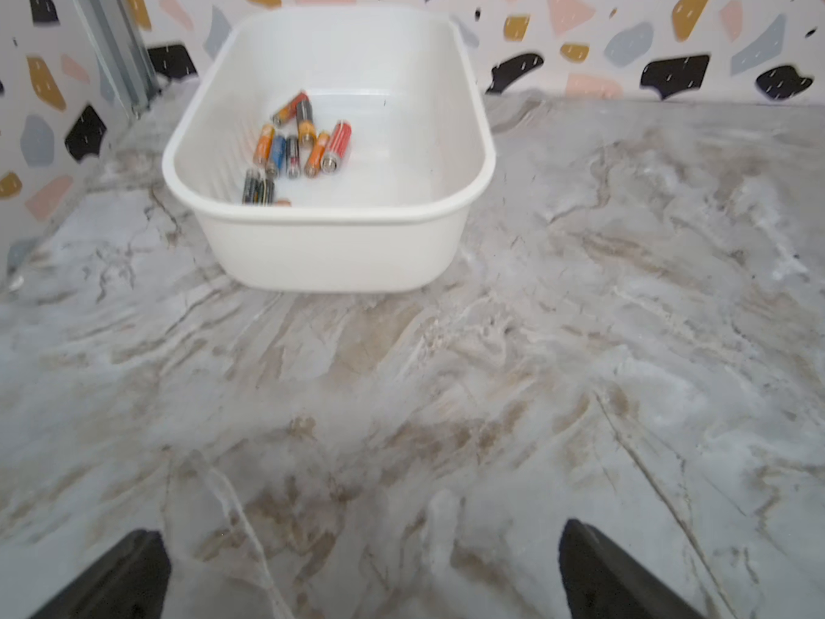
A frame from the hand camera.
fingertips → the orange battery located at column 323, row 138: 28 cm
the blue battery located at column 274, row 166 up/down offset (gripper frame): up by 4 cm
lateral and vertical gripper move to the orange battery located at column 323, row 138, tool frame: left by 3 cm and up by 6 cm
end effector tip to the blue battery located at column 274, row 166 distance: 26 cm
